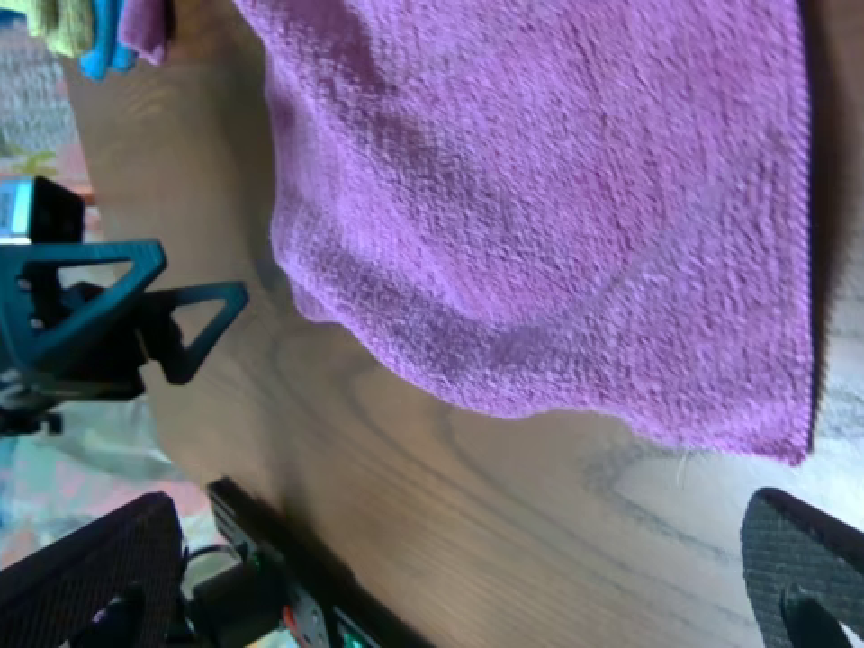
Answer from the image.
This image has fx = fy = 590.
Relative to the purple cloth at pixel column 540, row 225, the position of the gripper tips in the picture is lower.
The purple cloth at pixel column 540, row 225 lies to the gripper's right.
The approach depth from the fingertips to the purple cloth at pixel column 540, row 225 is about 0.13 meters.
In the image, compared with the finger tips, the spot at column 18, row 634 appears lower.
